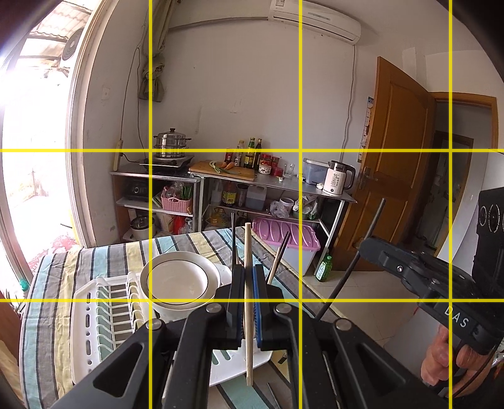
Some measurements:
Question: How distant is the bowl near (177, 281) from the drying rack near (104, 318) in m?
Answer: 0.18 meters

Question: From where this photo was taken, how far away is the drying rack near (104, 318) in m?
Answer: 0.25 meters

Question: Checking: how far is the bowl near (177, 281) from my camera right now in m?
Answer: 0.36 meters

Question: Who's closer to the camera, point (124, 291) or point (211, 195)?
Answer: point (124, 291)

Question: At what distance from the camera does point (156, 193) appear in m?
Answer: 1.39 meters

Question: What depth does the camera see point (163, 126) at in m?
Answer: 1.46 meters

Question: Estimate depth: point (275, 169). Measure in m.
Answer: 1.54 meters

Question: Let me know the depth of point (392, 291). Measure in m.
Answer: 1.47 meters

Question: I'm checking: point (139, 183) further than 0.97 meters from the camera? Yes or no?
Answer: yes

